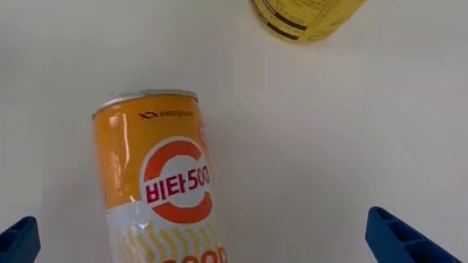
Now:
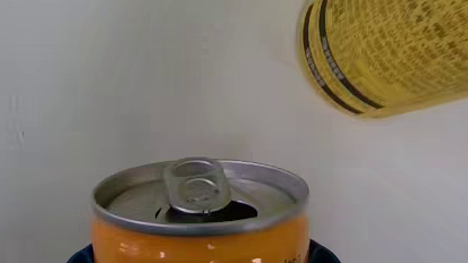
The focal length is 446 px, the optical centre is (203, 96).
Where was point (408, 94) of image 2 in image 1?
[313, 11]
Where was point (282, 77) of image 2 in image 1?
[241, 25]
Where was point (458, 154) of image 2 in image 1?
[386, 63]
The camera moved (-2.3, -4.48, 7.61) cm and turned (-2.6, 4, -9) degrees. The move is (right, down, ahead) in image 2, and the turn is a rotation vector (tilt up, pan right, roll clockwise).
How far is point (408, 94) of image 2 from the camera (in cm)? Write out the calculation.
In image 1: (313, 11)
Lens distortion: small
With the camera's turn undone = (313, 11) rotated by (2.6, -4, 9) degrees = (295, 7)
Parallax in x = 295 − 408 = -113 px
Pixels from centre = 295 − 203 = 92 px
Depth = (focal length × move right − pixels from centre × move ahead) / parallax = (446 × (-2.3) − 92 × 7.61) / (-113) = (-1025.8 − 700.12) / (-113) = -1725.92 / (-113) = 15.3 cm
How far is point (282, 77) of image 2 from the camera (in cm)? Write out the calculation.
In image 1: (241, 25)
Lens distortion: small
With the camera's turn undone = (241, 25) rotated by (2.6, -4, 9) degrees = (222, 9)
Parallax in y = 9 − 77 = -68 px
Pixels from centre = 9 − 96 = -87 px
Depth = (focal length × move down − pixels from centre × move ahead) / parallax = (446 × (-4.48) − (-87) × 7.61) / (-68) = (-1998.08 − (-662.07)) / (-68) = -1336.01 / (-68) = 19.6 cm
